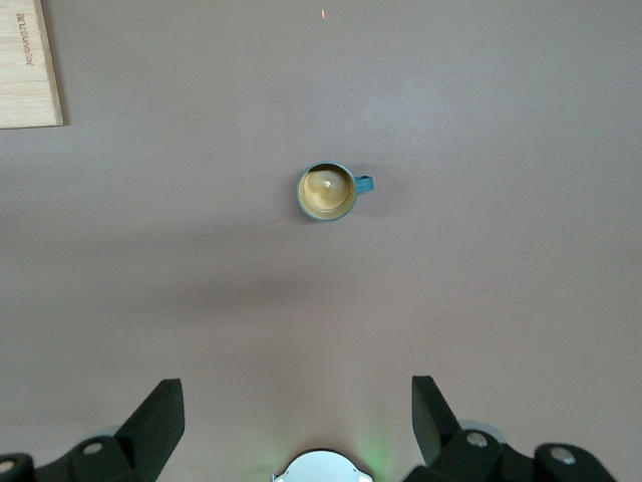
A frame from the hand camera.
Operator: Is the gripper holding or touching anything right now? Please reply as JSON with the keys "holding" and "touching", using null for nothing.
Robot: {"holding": null, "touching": null}
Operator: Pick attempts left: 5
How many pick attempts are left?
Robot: There are 5 pick attempts left.
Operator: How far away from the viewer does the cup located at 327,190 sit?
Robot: approximately 24.2 inches
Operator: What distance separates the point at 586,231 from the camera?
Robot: approximately 24.4 inches
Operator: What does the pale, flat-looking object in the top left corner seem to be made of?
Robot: Light-coloured wood
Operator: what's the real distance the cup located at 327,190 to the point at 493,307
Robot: approximately 13.4 inches
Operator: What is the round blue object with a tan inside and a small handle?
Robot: It is a mug.
